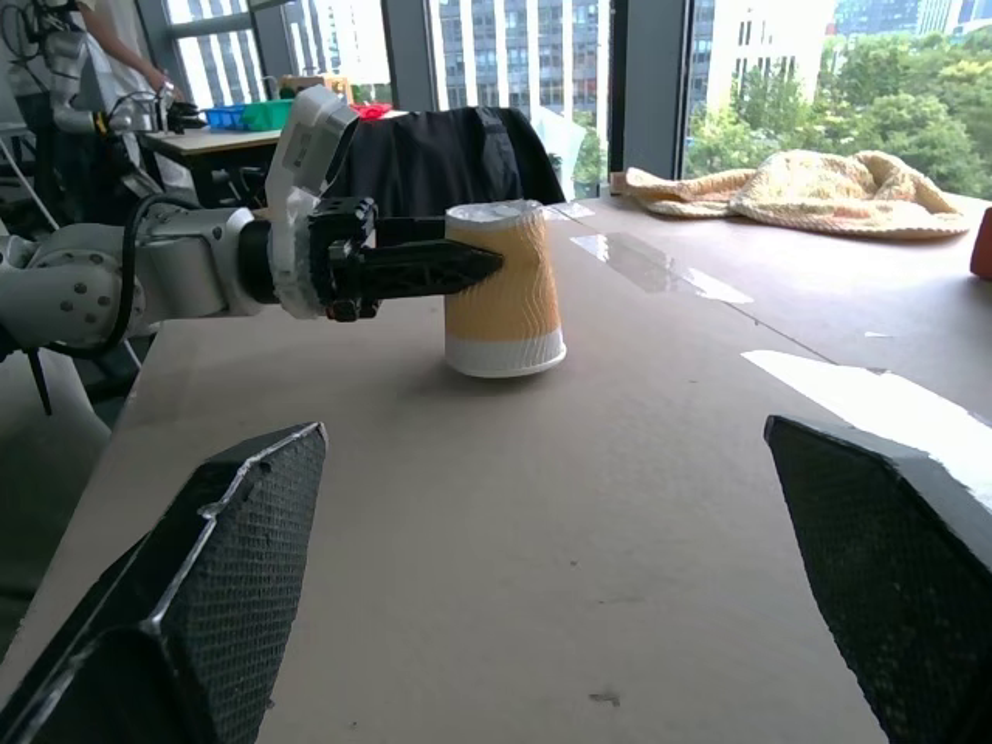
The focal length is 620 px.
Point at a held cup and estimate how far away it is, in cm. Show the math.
Location: (499, 287)
Opposite edges: (494, 202), (507, 376)
Size in the image = √((507 - 494)² + (376 - 202)²) = 174 px
Actual size ≈ 10.3 cm
Depth = focal length · actual size / size in the image = 620 · 10.3 / 174 = 36.7 cm
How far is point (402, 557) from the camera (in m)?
0.252
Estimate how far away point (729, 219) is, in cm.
66.9
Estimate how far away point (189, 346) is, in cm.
46.6
